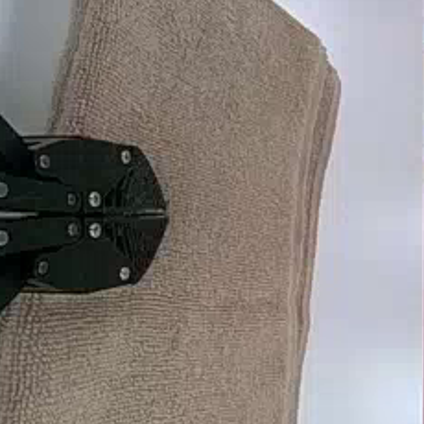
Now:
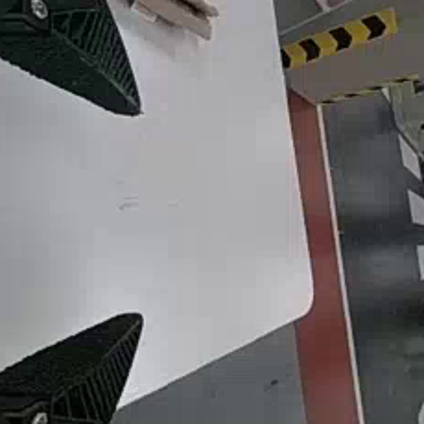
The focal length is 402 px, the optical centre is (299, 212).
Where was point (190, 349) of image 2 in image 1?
out of view
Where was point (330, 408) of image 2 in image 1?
out of view
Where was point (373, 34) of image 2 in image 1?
out of view
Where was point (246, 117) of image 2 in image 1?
[363, 394]
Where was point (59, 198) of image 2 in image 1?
out of view
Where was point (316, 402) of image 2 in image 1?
out of view
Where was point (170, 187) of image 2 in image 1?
out of view
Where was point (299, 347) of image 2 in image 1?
out of view
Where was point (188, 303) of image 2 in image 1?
out of view
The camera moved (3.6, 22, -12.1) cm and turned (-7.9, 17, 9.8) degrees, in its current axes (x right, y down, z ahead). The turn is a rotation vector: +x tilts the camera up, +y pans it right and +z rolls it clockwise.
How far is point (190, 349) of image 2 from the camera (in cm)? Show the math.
Same point in image 1: out of view, so can't triangulate
Depth ≈ 33.7 cm
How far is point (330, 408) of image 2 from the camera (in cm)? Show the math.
Same point in image 1: out of view, so can't triangulate
Depth ≈ 263.2 cm
